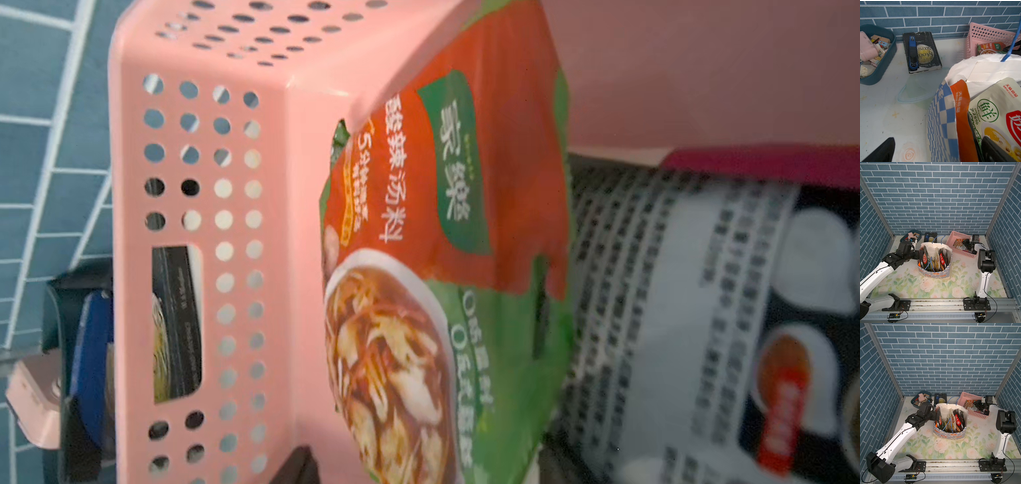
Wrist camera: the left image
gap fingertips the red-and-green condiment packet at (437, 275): 4 cm
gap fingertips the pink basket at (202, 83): 20 cm
